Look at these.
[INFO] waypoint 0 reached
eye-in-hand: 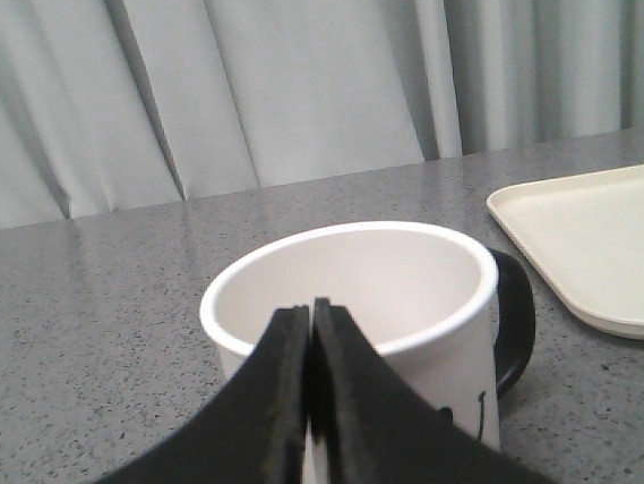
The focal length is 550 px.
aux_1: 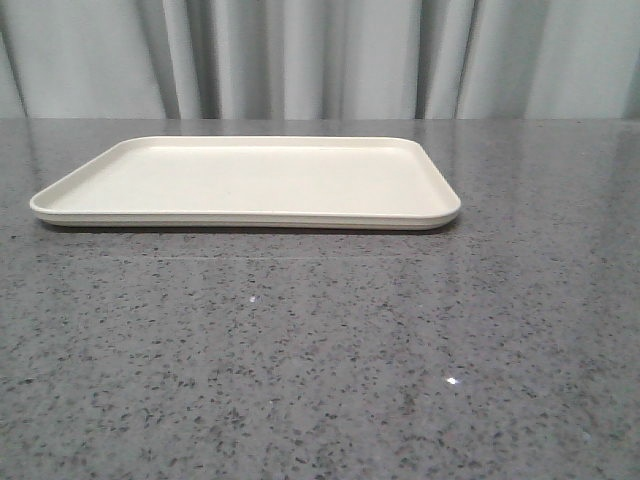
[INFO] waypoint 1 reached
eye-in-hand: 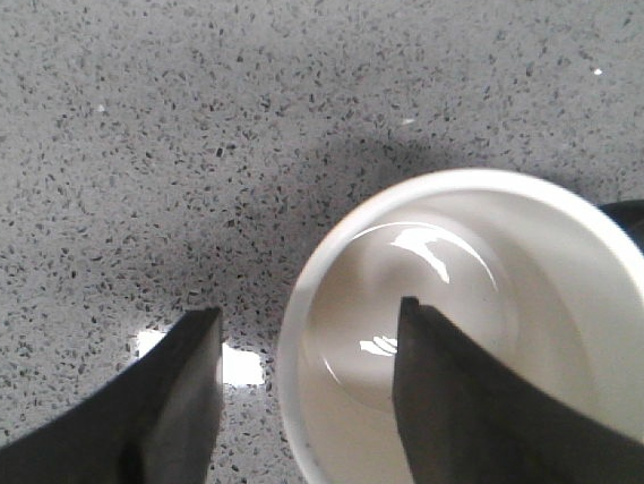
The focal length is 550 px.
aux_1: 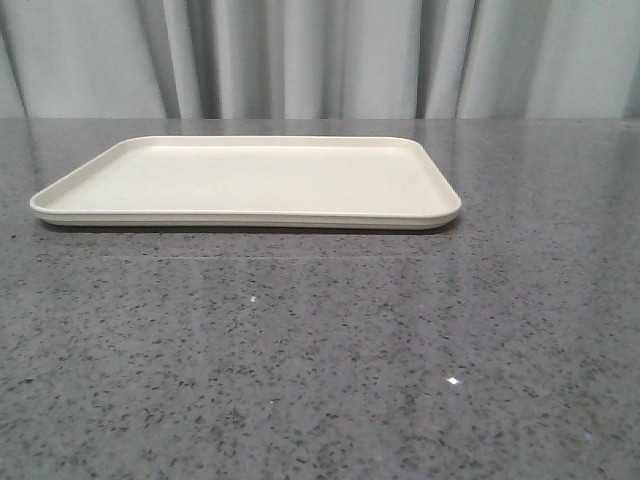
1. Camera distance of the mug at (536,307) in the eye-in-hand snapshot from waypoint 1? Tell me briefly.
It's about 19.5 centimeters away.
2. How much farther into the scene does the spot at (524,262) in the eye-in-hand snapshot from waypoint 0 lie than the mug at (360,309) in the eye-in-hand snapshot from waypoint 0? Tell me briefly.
The spot at (524,262) in the eye-in-hand snapshot from waypoint 0 sits 12.7 centimeters further back.
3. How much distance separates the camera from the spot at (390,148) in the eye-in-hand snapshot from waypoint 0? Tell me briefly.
About 62.5 centimeters.
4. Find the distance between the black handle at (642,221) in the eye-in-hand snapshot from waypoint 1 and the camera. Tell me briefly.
It's 16.1 centimeters away.
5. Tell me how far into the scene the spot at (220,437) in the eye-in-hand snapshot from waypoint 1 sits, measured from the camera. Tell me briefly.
The spot at (220,437) in the eye-in-hand snapshot from waypoint 1 sits about 21.6 centimeters away.
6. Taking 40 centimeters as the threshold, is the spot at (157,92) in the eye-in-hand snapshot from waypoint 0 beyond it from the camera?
Yes
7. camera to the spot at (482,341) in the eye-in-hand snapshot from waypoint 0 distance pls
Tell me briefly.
16.2 centimeters.
